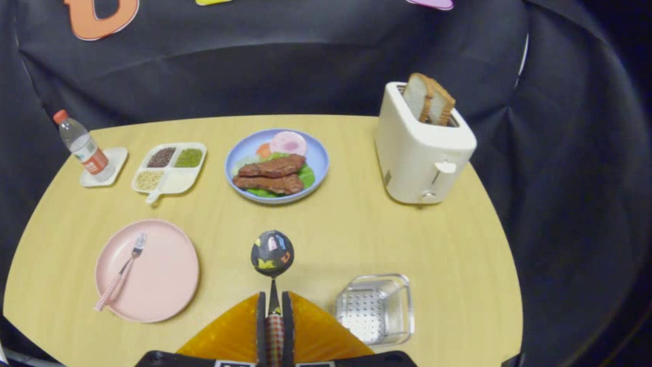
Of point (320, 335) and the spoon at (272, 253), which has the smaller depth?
Going with point (320, 335).
